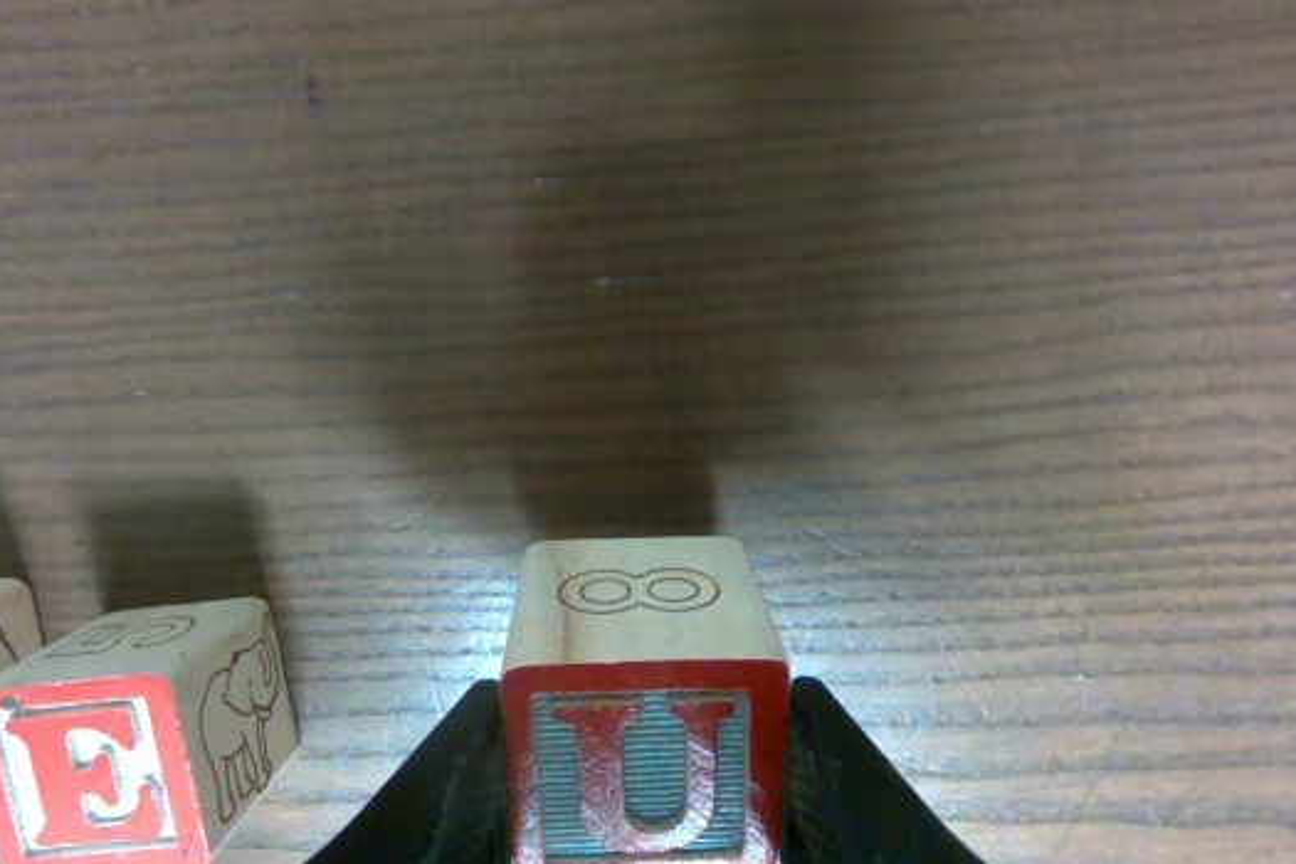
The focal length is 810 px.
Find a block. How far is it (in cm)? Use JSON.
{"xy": [643, 655], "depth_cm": 8.0}
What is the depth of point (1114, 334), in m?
0.126
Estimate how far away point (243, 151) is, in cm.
12.4
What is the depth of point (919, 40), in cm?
11.9
